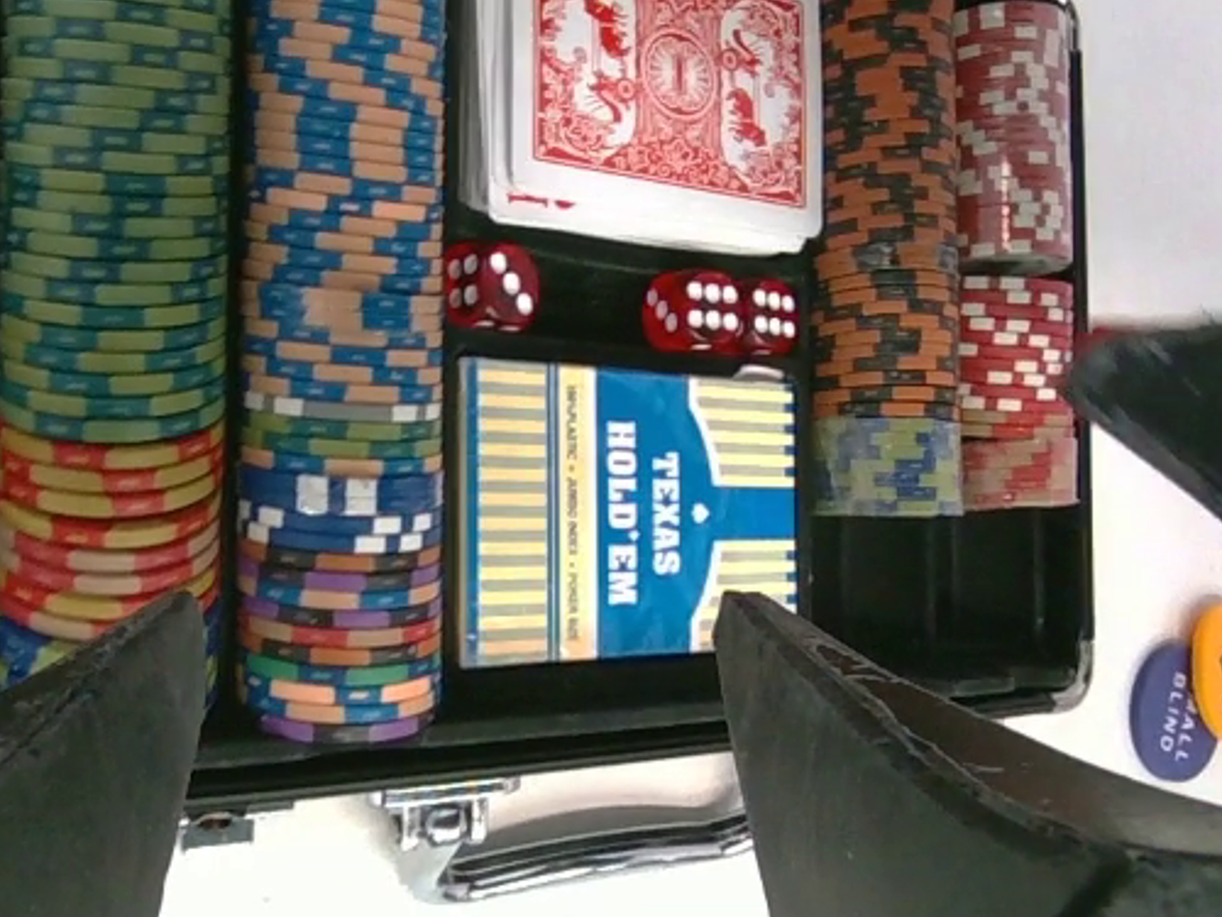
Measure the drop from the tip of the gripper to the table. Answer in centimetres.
8.9 centimeters
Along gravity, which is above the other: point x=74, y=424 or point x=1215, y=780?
point x=74, y=424
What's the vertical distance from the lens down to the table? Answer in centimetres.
22.4 centimeters
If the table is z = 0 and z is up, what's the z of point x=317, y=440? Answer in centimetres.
4.3 centimeters
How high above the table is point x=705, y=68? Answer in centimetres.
3.0 centimeters
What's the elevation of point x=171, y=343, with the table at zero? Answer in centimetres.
4.2 centimeters
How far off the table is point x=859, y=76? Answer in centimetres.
3.8 centimeters
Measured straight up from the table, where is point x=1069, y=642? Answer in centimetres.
3.3 centimeters
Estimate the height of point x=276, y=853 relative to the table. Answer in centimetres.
0.0 centimeters
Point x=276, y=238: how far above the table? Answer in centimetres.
3.6 centimeters
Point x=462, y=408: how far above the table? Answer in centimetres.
2.7 centimeters
